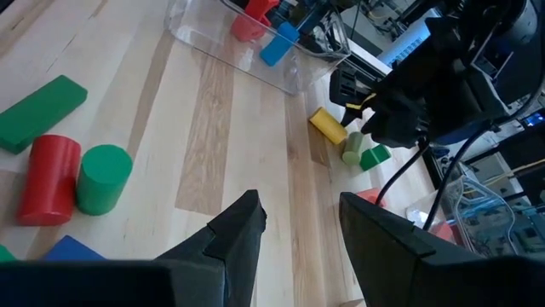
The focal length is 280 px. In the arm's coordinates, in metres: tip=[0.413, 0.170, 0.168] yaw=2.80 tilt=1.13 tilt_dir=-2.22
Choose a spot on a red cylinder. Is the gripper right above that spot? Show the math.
Red cylinder: pixel (48, 201)
Spot straight below the gripper: (176, 290)
Offset right in the image ≈ -0.103 m
Offset up in the image ≈ 0.035 m
Image right, in the arm's axes = (cos(yaw), sin(yaw)) = (cos(2.80), sin(2.80)) = (-0.942, 0.335)
Image up, in the arm's axes = (-sin(yaw), cos(yaw)) = (-0.335, -0.942)
Move = offset right · image right + offset up · image up = -0.103 · (-0.942, 0.335) + 0.035 · (-0.335, -0.942) = (0.085, -0.067) m
New position = tip + move = (0.413, 0.170) + (0.085, -0.067) = (0.498, 0.103) m
Distance to move = √(0.085² + (-0.067)²) = 0.108 m
Lined up (within 0.02 m)? 0.108 ≥ 0.02, so no
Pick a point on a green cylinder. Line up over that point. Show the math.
Green cylinder: pixel (106, 162)
Spot straight below the gripper: (176, 290)
Offset right in the image ≈ -0.079 m
Offset up in the image ≈ 0.056 m
Image right, in the arm's axes = (cos(yaw), sin(yaw)) = (cos(2.80), sin(2.80)) = (-0.942, 0.335)
Image up, in the arm's axes = (-sin(yaw), cos(yaw)) = (-0.335, -0.942)
Move = offset right · image right + offset up · image up = -0.079 · (-0.942, 0.335) + 0.056 · (-0.335, -0.942) = (0.056, -0.079) m
New position = tip + move = (0.413, 0.170) + (0.056, -0.079) = (0.469, 0.091) m
Distance to move = √(0.056² + (-0.079)²) = 0.097 m
Lined up already (within 0.02 m)? 0.097 ≥ 0.02, so no
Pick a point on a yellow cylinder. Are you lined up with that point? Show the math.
Yellow cylinder: pixel (322, 119)
Spot straight below the gripper: (176, 290)
Offset right in the image ≈ 0.161 m
Offset up in the image ≈ 0.262 m
Image right, in the arm's axes = (cos(yaw), sin(yaw)) = (cos(2.80), sin(2.80)) = (-0.942, 0.335)
Image up, in the arm's axes = (-sin(yaw), cos(yaw)) = (-0.335, -0.942)
Move = offset right · image right + offset up · image up = 0.161 · (-0.942, 0.335) + 0.262 · (-0.335, -0.942) = (-0.239, -0.193) m
New position = tip + move = (0.413, 0.170) + (-0.239, -0.193) = (0.174, -0.023) m
Distance to move = √((-0.239)² + (-0.193)²) = 0.307 m
Lined up (within 0.02 m)? 0.307 ≥ 0.02, so no
